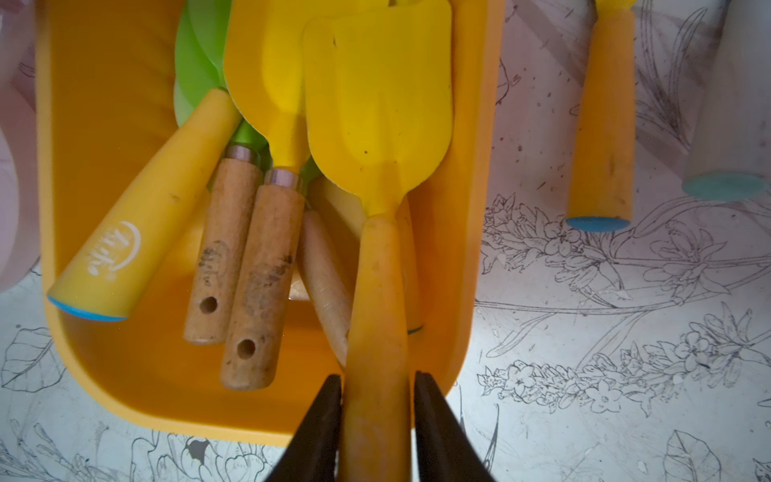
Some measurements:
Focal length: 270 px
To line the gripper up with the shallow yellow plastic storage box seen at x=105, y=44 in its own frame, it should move 119 mm left and 105 mm up.
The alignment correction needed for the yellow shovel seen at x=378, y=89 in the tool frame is 1 mm left and 89 mm up.
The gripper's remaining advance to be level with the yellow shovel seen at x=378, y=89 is 72 mm.
